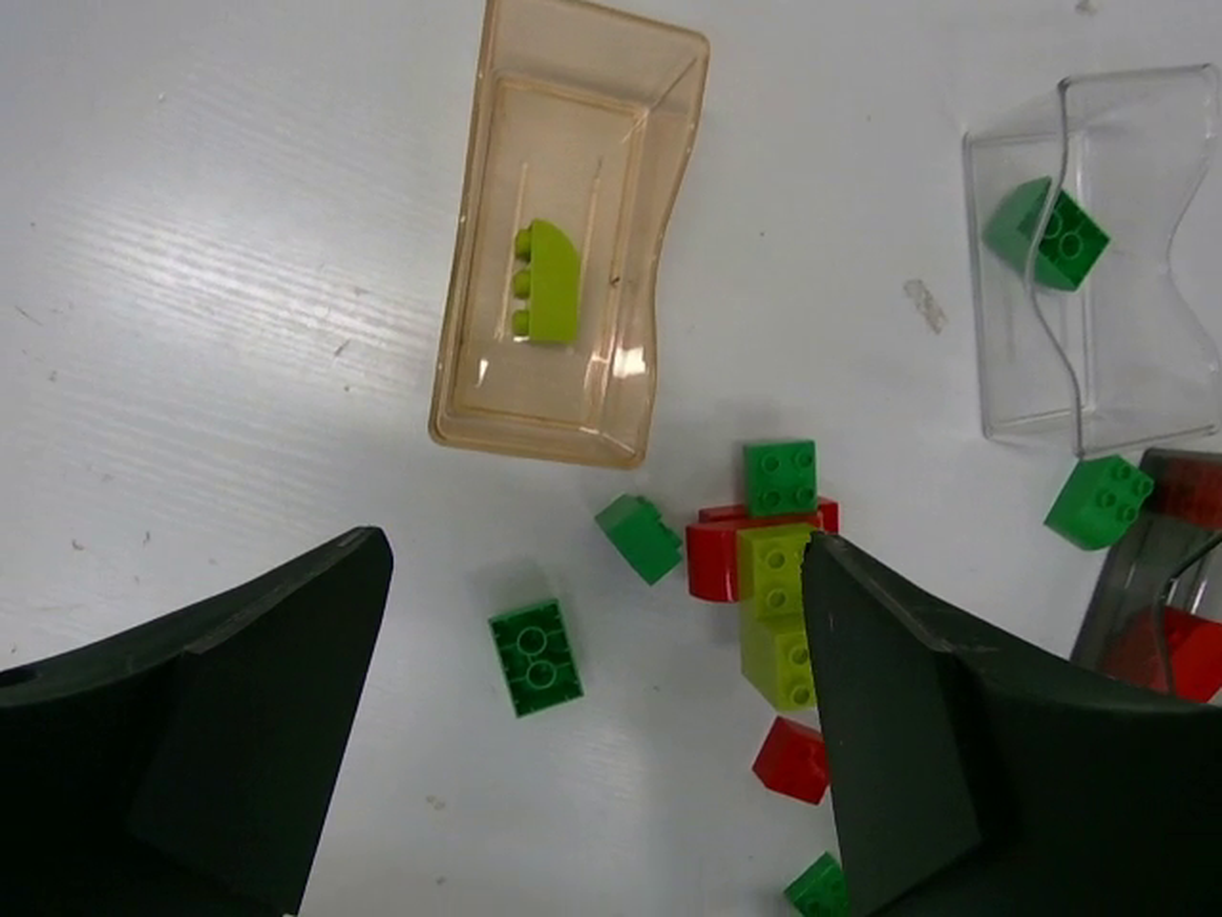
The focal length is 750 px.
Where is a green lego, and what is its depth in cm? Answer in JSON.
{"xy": [1104, 491], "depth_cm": 38.3}
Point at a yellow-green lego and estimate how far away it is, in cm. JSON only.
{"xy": [548, 281], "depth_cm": 29.7}
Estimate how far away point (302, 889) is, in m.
0.112
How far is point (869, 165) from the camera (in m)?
0.356
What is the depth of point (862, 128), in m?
0.353
